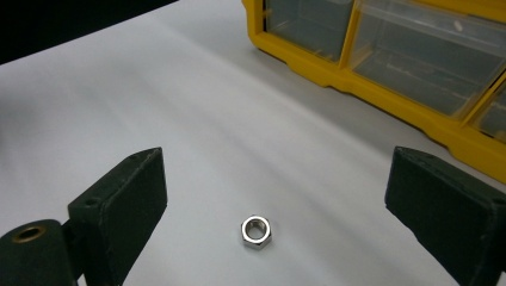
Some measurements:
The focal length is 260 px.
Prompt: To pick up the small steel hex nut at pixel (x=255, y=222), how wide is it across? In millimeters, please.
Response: 21 millimeters wide.

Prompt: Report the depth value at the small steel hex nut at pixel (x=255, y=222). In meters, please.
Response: The camera is 0.192 meters from the small steel hex nut at pixel (x=255, y=222).

